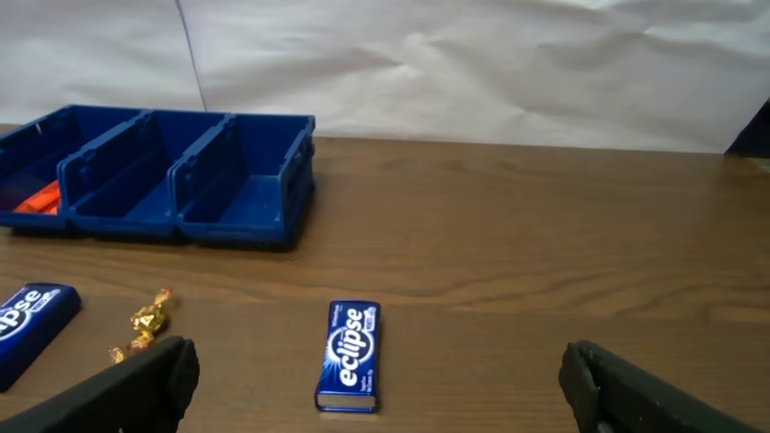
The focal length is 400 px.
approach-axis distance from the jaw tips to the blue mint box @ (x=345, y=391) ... 9 centimetres
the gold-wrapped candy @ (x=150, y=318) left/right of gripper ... left
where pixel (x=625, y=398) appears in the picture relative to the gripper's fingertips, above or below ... below
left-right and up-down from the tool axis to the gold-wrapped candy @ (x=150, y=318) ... left: 17 centimetres, then down: 13 centimetres
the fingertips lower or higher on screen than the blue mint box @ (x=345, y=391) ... higher
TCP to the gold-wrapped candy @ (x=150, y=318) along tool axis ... 14 centimetres
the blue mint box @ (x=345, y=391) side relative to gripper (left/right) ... left
